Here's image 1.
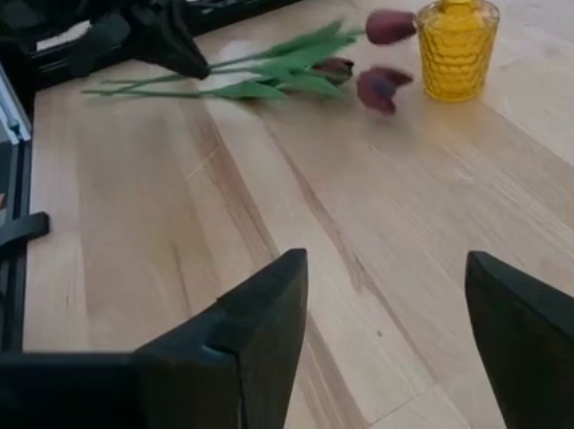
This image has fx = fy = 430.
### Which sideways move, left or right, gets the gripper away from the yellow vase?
left

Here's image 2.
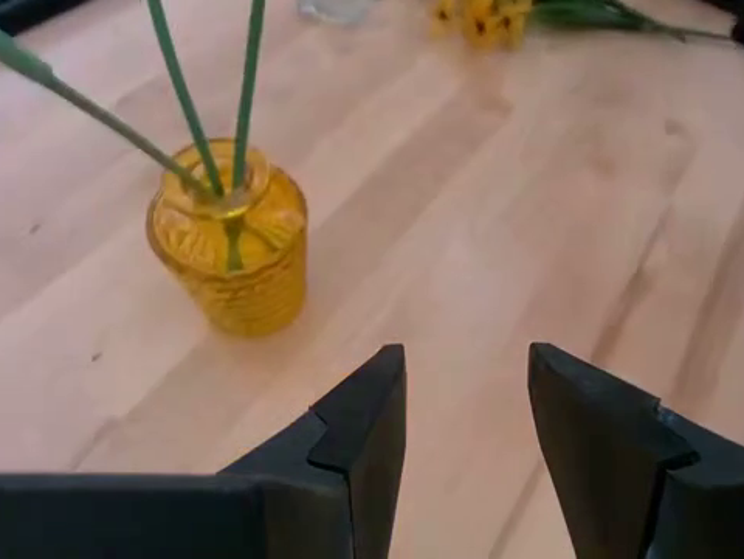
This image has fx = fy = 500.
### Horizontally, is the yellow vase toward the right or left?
left

